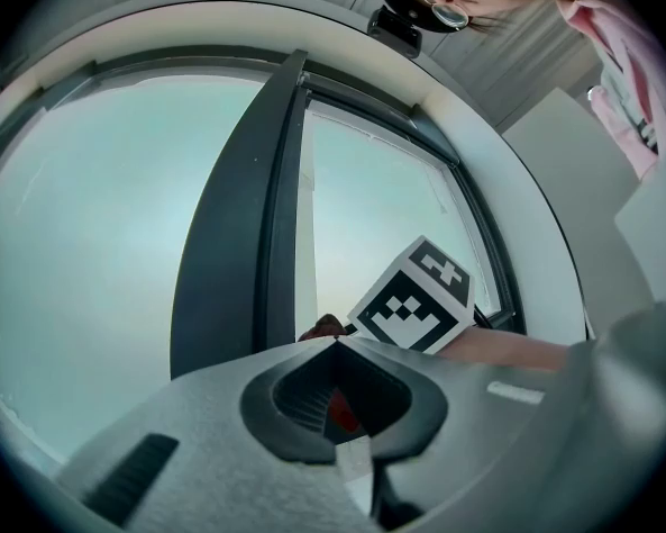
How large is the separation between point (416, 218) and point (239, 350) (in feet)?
1.83

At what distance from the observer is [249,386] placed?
0.06m

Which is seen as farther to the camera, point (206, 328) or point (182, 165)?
point (182, 165)

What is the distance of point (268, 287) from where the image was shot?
0.612 feet

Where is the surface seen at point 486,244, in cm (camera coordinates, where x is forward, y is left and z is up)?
(59.0, -67.1, 8.8)

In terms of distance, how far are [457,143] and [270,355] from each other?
1306mm

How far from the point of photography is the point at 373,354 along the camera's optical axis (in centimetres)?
8.7

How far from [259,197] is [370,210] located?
1.019 ft

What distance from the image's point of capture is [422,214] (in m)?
0.53

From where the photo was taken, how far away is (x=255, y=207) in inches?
7.11

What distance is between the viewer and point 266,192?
0.19 meters

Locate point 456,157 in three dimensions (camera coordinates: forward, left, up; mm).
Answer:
(727, -700, 602)

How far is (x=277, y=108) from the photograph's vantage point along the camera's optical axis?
271 millimetres

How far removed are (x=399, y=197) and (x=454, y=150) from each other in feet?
2.50

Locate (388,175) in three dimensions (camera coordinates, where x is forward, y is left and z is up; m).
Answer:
(0.528, -0.191, 0.312)

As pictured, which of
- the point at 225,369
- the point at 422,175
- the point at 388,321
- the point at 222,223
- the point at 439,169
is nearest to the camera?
the point at 225,369

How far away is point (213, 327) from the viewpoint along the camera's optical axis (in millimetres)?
128

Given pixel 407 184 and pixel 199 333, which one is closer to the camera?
pixel 199 333

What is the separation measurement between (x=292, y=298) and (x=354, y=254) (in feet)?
0.65

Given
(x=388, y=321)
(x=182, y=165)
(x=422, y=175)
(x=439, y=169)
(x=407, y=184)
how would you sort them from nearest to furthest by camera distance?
(x=388, y=321) < (x=182, y=165) < (x=407, y=184) < (x=422, y=175) < (x=439, y=169)

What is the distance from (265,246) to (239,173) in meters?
0.11

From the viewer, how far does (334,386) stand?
0.335 ft

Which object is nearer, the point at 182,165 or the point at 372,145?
the point at 182,165
